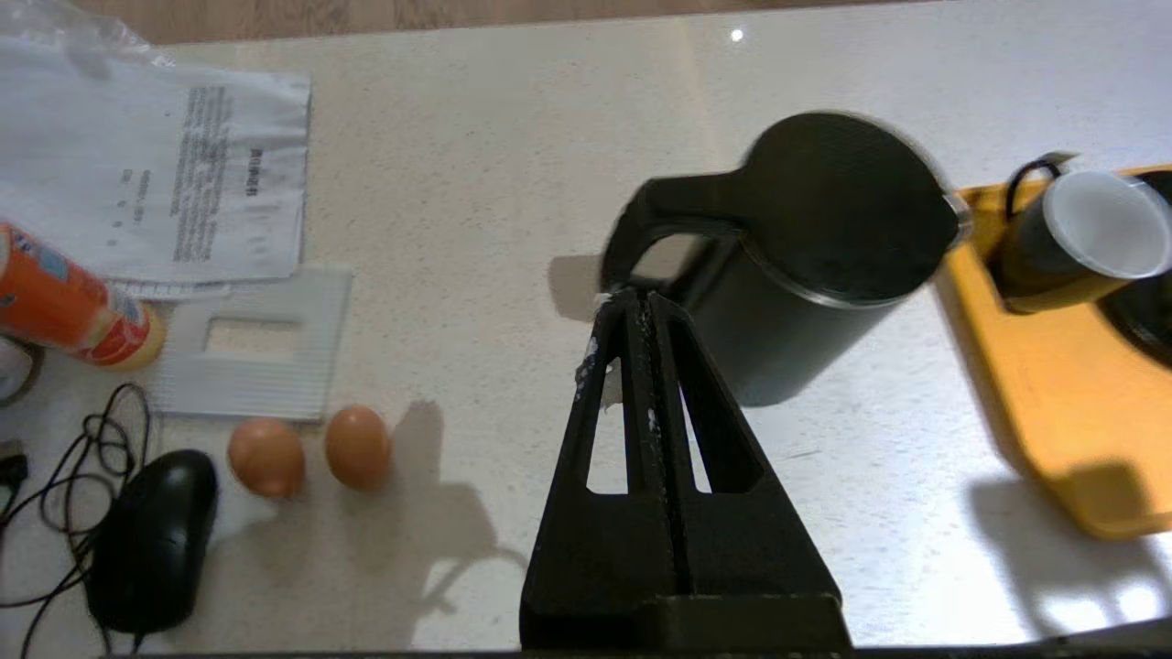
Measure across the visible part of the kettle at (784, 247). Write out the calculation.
True size ~ 12.1 cm
Endpoints: (720, 173), (861, 337)
Size in pixels = sqrt((861 - 720)**2 + (337 - 173)**2) = 216 px
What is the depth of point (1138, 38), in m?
0.60
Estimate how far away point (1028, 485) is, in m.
0.45
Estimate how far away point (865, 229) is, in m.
0.30
